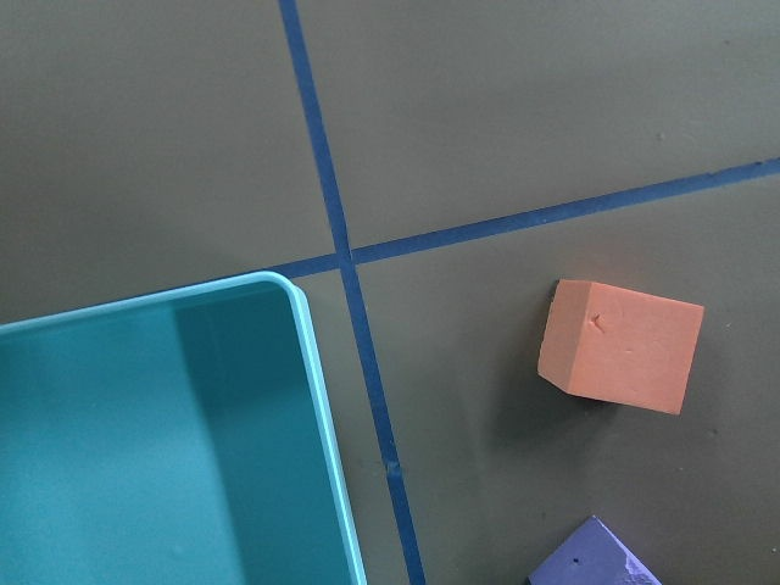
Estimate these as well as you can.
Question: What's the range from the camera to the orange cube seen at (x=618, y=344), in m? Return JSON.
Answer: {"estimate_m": 0.299}

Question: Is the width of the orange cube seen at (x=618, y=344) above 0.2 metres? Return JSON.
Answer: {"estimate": false}

